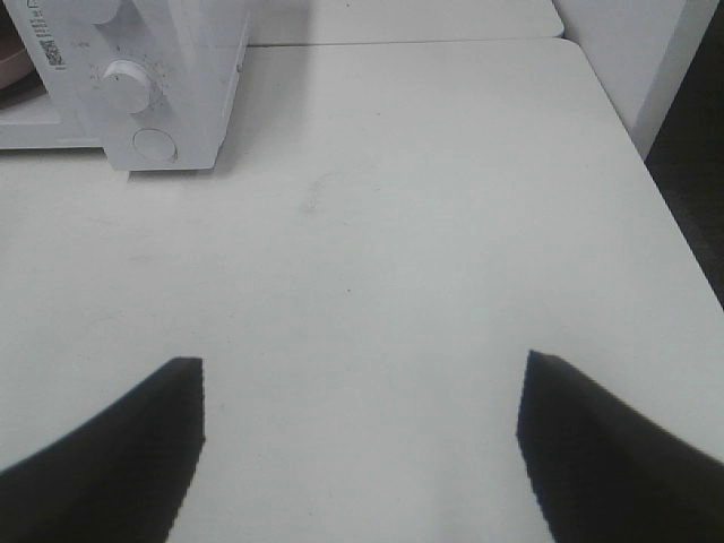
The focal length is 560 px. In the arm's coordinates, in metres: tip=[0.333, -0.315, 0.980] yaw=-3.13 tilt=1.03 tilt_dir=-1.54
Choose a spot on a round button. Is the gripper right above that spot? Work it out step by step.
Round button: pixel (127, 85)
Going straight down, the gripper lands: below the picture
Error right in the picture ≈ -0.178 m
Error up in the picture ≈ 0.319 m
Picture right, in the arm's axes = (cos(yaw), sin(yaw)) = (cos(-3.13), sin(-3.13)) = (-1.000, -0.012)
Picture up, in the arm's axes = (-sin(yaw), cos(yaw)) = (0.012, -1.000)
Move = error right * picture right + error up * picture up = -0.178 * (-1.000, -0.012) + 0.319 * (0.012, -1.000) = (0.182, -0.317) m
Goal = tip + move = (0.333, -0.315) + (0.182, -0.317) = (0.515, -0.632) m
Distance to move = sqrt(0.182^2 + (-0.317)^2) = 0.366 m
Lined up (within 0.02 m)? 0.366 >= 0.02, so no
